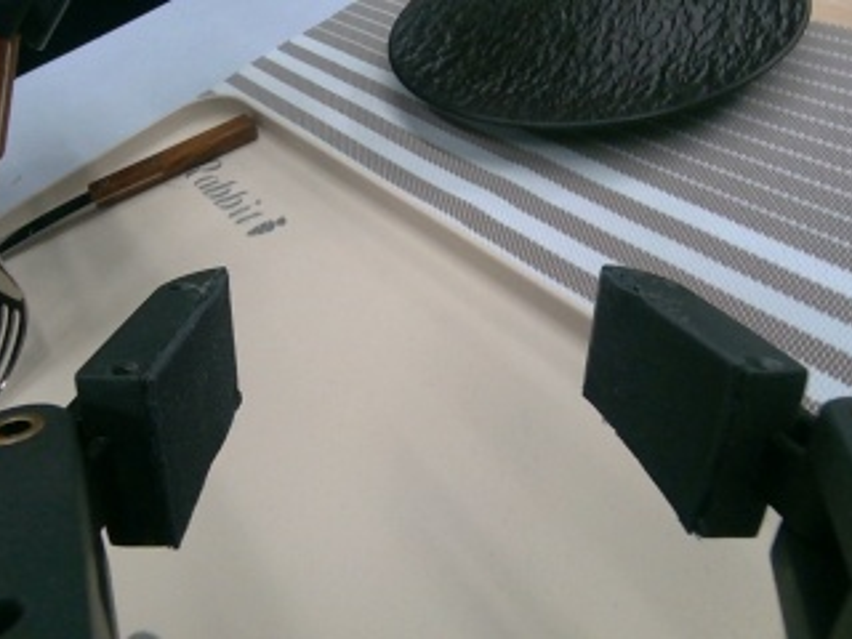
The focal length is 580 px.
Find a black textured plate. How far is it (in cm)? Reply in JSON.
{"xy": [523, 62], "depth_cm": 31.1}
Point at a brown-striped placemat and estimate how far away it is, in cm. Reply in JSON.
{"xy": [762, 198], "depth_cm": 23.3}
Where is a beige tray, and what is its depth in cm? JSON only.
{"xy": [432, 504], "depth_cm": 18.3}
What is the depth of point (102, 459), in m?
0.073
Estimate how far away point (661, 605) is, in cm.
15.3
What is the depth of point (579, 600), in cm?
15.8
